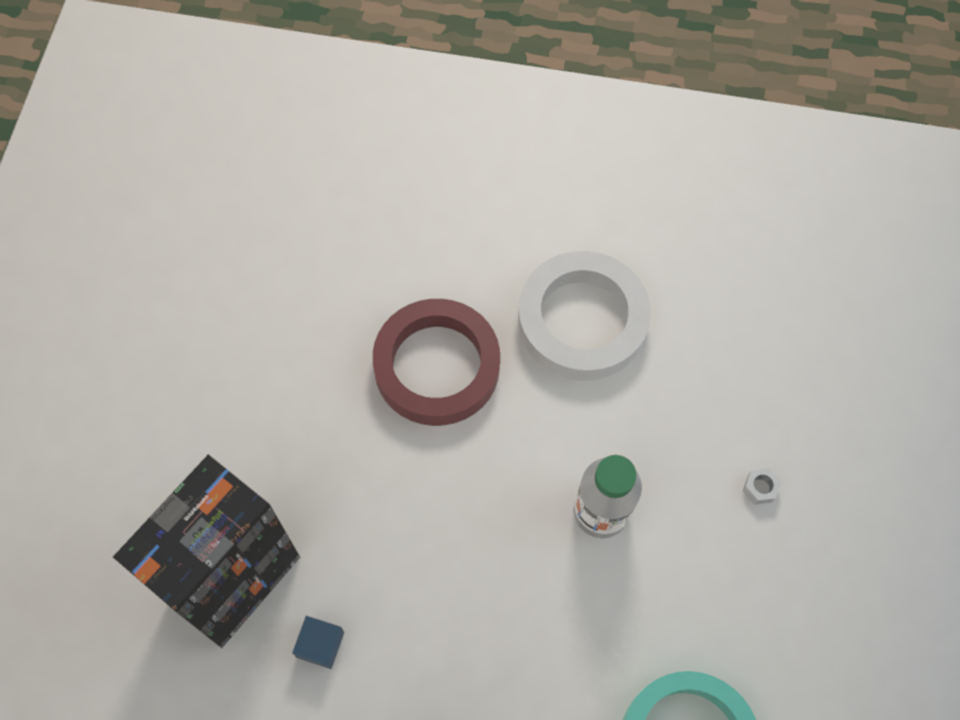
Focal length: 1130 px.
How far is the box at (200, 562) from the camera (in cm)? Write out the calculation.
True span: about 9.2 cm
Edge pixels: (166, 603), (259, 495)
Span in pixels = sqrt((259 - 166)^2 + (603 - 495)^2) = 143 px
Depth = focal length * true span / span in pixels = 1130 * 9.2 / 143 = 72.7 cm
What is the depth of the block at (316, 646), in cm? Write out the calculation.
True span: about 3.2 cm
Edge pixels: (311, 662), (325, 622)
Span in pixels = sqrt((325 - 311)^2 + (662 - 622)^2) = 42 px
Depth = focal length * true span / span in pixels = 1130 * 3.2 / 42 = 86.1 cm
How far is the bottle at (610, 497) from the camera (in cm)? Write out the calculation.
True span: about 4.5 cm
Edge pixels: (580, 482), (634, 509)
Span in pixels = sqrt((634 - 580)^2 + (509 - 482)^2) = 60 px
Depth = focal length * true span / span in pixels = 1130 * 4.5 / 60 = 84.8 cm
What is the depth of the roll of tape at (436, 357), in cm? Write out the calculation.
True span: about 11.3 cm
Edge pixels: (436, 298), (436, 425)
Span in pixels = 425 - 298 = 127 px
Depth = focal length * true span / span in pixels = 1130 * 11.3 / 127 = 100.5 cm
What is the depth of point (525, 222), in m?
1.04
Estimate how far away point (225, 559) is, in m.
0.76
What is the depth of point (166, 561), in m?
0.75
